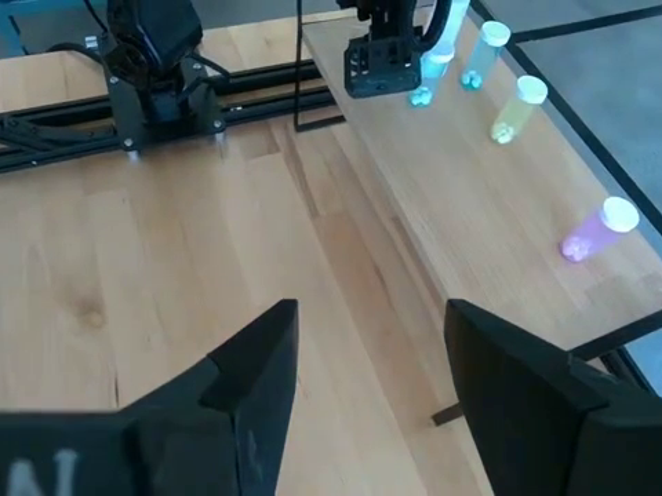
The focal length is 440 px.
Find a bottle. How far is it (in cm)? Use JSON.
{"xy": [614, 219], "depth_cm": 31.0}
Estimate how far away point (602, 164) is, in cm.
186.9
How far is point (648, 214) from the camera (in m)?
1.762
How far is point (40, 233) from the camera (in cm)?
47.8
